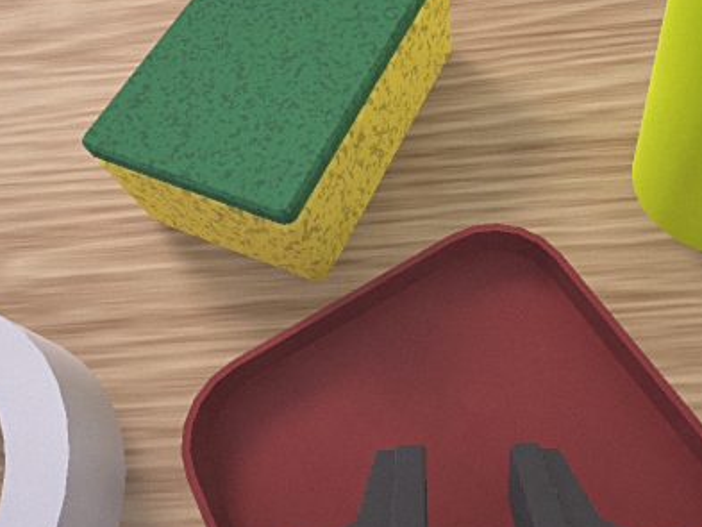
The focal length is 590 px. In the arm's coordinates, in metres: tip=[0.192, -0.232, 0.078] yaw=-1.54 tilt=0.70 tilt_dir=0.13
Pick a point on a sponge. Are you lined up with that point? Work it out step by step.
Sponge: pixel (281, 99)
Spot straight below the gripper: (468, 480)
Offset right in the picture ≈ -0.043 m
Offset up in the picture ≈ 0.091 m
Picture right, in the arm's axes = (cos(yaw), sin(yaw)) = (cos(-1.54), sin(-1.54)) = (0.031, -1.000)
Picture up, in the arm's axes = (-sin(yaw), cos(yaw)) = (1.000, 0.031)
Move = offset right × picture right + offset up × picture up = -0.043 × (0.031, -1.000) + 0.091 × (1.000, 0.031) = (0.090, 0.046) m
Target = tip + move = (0.192, -0.232) + (0.090, 0.046) = (0.282, -0.186) m
Distance to move = √(0.090² + 0.046²) = 0.101 m
Lined up (within 0.02 m)? 0.101 ≥ 0.02, so no
